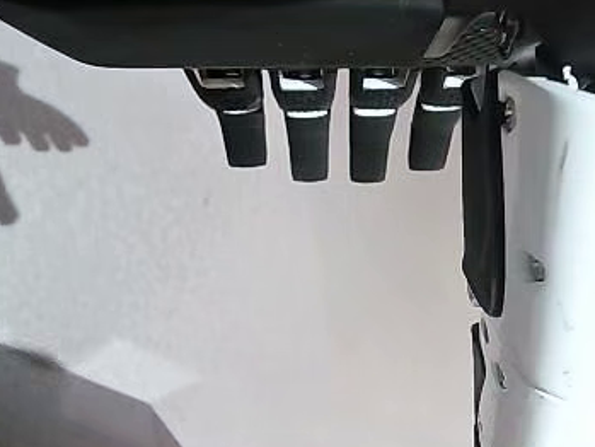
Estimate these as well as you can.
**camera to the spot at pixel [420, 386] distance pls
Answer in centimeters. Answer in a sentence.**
Seen from the camera, the spot at pixel [420, 386] lies at a depth of 93.3 centimeters.

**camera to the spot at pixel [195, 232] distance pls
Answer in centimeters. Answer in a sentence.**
Seen from the camera, the spot at pixel [195, 232] lies at a depth of 62.8 centimeters.

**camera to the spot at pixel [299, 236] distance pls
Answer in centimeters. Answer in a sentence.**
Seen from the camera, the spot at pixel [299, 236] lies at a depth of 72.8 centimeters.

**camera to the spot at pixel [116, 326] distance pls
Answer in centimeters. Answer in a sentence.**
Seen from the camera, the spot at pixel [116, 326] lies at a depth of 58.1 centimeters.

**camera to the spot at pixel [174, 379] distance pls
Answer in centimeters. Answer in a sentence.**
Seen from the camera, the spot at pixel [174, 379] lies at a depth of 63.1 centimeters.

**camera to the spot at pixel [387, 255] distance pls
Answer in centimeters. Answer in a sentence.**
Seen from the camera, the spot at pixel [387, 255] lies at a depth of 84.6 centimeters.

